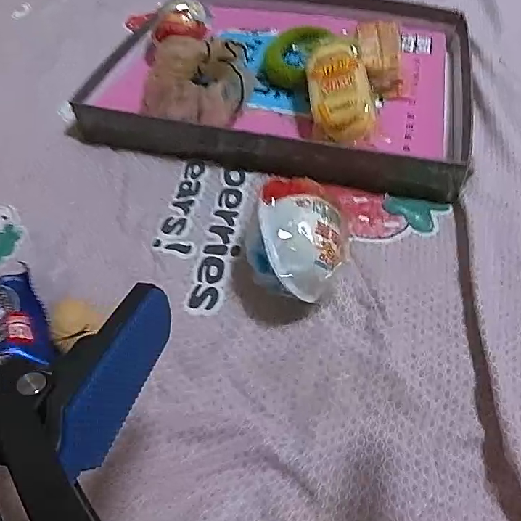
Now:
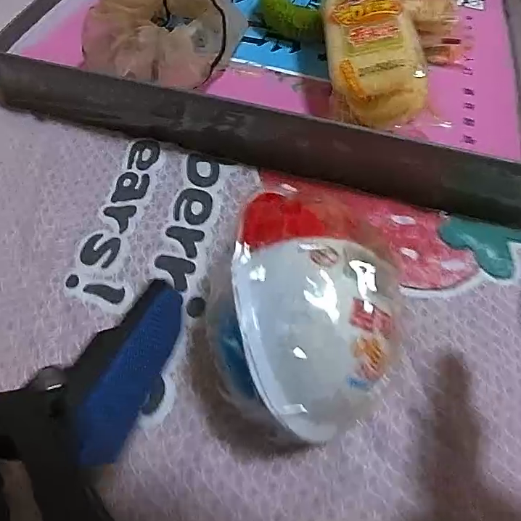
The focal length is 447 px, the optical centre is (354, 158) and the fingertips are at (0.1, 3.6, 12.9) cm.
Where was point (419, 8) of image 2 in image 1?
[373, 61]
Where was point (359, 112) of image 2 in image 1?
[331, 135]
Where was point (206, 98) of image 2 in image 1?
[234, 131]
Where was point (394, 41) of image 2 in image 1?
[351, 88]
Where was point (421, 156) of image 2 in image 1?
[372, 160]
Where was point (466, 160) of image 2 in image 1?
[400, 160]
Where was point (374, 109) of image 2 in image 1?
[340, 132]
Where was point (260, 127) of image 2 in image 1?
[269, 148]
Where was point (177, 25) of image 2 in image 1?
[209, 83]
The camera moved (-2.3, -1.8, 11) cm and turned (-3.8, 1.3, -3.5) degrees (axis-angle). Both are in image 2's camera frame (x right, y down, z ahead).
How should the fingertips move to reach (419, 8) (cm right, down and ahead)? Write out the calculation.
In image 1: (373, 61)
Lens distortion: small
Without the rotation = (373, 61) rotated by (3.8, -1.3, 3.5) degrees = (370, 31)
Shift in x = 370 - 419 = -49 px
Pixels from centre = 370 - 354 = 16 px
Depth = (focal length · move right - pixels from centre · move ahead) / shift = (447 · (-2.3) - 16 · 11) / (-49) = (-1028.1 - 176) / (-49) = -1204.1 / (-49) = 24.6 cm
Right of the camera ≈ 3.7 cm
Down from the camera ≈ -8.7 cm
From the fingertips = (right, down, depth) - fingertips = (3.7, -8.7, 24.6) - (0.1, 3.6, 12.9) = (3.6, -12.3, 11.7) cm
Would closing now pinch that exact spot? no
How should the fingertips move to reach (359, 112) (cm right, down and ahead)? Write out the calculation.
In image 1: (331, 135)
Lens distortion: small
Without the rotation = (331, 135) rotated by (3.8, -1.3, 3.5) degrees = (323, 103)
Shift in x = 323 - 359 = -36 px
Pixels from centre = 323 - 354 = -31 px
Depth = (focal length · move right - pixels from centre · move ahead) / shift = (447 · (-2.3) - (-31) · 11) / (-36) = (-1028.1 - (-341)) / (-36) = -687.1 / (-36) = 19.1 cm
Right of the camera = (x - centre x) · depth / focal length = (359 - 354) · 19.1 / 447 = 0.2 cm
Down from the camera = (y - centre y) · depth / focal length = (112 - 158) · 19.1 / 447 = -2.0 cm
From the fingertips = (right, down, depth) - fingertips = (0.2, -2.0, 19.1) - (0.1, 3.6, 12.9) = (0.1, -5.6, 6.2) cm
Would closing now pinch that exact spot? no
